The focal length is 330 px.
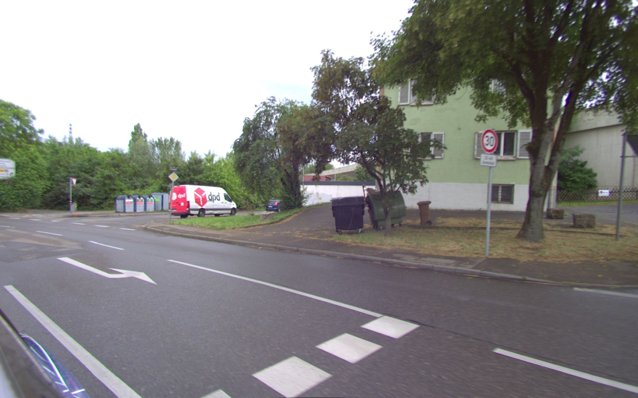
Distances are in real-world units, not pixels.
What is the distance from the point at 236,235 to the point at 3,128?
120ft

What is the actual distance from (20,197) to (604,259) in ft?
129

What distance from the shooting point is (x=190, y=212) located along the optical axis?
25.4 m

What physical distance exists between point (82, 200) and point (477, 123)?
136 ft

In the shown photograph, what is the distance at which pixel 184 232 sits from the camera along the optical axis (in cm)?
1565

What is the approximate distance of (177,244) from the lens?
12.4 m

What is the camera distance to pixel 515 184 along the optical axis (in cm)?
1615

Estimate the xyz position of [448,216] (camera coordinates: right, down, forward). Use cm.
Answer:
(629, 83, 1551)

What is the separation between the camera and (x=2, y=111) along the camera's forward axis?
31249mm

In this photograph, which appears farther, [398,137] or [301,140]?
[398,137]

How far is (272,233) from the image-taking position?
46.9 ft

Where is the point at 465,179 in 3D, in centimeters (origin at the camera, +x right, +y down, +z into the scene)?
(777, -91, 1697)

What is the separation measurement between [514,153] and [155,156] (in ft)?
137

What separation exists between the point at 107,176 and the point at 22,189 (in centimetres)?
812

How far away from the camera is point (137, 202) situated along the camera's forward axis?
33.0m

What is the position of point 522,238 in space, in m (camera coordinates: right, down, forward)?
(5.82, 1.12, 9.25)

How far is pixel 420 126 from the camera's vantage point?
1767cm

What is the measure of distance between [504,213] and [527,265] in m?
9.73

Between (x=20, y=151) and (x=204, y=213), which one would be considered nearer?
(x=204, y=213)

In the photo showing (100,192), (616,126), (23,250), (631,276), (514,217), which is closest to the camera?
(631,276)

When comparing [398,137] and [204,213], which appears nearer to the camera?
[398,137]

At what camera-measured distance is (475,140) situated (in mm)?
16776

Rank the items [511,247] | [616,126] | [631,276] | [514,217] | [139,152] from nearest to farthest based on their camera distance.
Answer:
[631,276] → [511,247] → [514,217] → [616,126] → [139,152]
